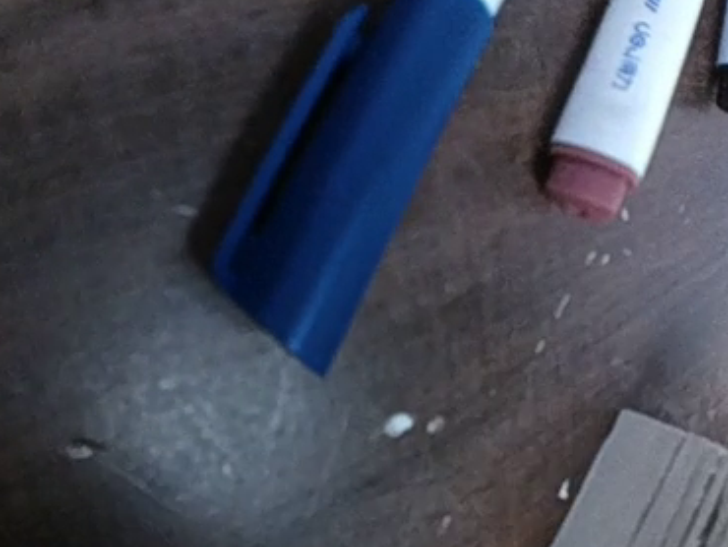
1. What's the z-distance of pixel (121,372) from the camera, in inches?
Around 2.4 inches.
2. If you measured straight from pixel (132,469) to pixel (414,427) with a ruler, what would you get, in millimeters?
Around 38 millimeters.
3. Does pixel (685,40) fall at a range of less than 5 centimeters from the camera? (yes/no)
No.
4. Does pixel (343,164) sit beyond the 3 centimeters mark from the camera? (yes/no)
Yes.
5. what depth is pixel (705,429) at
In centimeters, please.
Around 14.2 centimeters.
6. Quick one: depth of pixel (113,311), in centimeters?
Around 6.0 centimeters.
